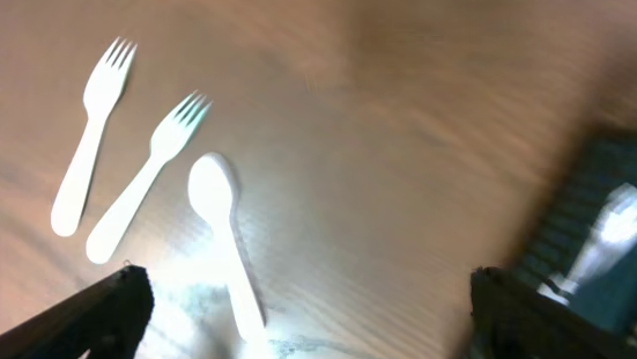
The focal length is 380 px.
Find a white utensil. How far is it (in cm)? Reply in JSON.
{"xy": [213, 192], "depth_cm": 31.4}
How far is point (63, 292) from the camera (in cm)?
32.3
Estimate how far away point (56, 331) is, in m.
0.064
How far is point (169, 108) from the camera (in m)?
0.310
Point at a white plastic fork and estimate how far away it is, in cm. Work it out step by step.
Location: (179, 124)
Opposite edges: (89, 258), (199, 93)
Apparent size = sqrt((199 - 89)^2 + (258 - 93)^2) = 198 px
Real size ≈ 17.1 cm
Depth = focal length * real size / apparent size = 380 * 17.1 / 198 = 32.8 cm
